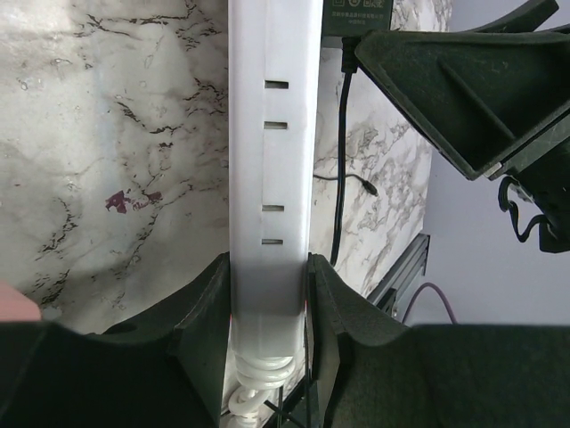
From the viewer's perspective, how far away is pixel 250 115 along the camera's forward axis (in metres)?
0.115

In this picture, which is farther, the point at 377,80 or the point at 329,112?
the point at 329,112

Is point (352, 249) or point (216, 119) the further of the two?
point (352, 249)

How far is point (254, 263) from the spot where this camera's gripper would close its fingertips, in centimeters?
1.9

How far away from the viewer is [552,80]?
148mm

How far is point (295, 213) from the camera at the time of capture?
127mm

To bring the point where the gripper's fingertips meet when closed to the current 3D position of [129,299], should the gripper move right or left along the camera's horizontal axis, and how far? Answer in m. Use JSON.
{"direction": "left", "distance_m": 0.061}

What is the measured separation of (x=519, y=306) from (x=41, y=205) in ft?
2.503

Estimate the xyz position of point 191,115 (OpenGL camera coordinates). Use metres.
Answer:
(-0.044, 0.047, -0.158)

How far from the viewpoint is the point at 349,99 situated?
29.4 centimetres

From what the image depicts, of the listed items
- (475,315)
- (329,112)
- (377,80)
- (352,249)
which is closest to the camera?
(377,80)

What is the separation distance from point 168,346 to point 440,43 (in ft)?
0.511

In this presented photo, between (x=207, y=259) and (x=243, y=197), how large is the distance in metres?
0.075

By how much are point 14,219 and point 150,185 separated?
0.163ft

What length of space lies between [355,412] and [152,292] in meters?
0.121

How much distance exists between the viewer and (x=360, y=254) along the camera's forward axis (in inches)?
15.48

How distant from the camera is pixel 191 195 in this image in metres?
0.167

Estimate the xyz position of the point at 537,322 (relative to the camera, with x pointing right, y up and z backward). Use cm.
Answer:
(46.3, -19.3, -64.1)

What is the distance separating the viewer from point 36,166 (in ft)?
0.361

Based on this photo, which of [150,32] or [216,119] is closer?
[150,32]

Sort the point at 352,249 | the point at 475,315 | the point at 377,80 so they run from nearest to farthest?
the point at 377,80 → the point at 352,249 → the point at 475,315

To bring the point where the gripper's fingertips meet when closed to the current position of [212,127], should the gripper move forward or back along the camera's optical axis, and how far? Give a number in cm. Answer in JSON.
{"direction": "forward", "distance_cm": 2.2}

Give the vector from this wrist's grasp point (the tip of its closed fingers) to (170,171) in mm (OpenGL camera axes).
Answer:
(-45, 39, -5)

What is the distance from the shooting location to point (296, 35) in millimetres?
110

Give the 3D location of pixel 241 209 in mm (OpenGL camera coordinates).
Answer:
(-16, 3, -124)

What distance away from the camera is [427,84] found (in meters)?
0.153

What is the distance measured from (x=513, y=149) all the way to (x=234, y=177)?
0.126 meters
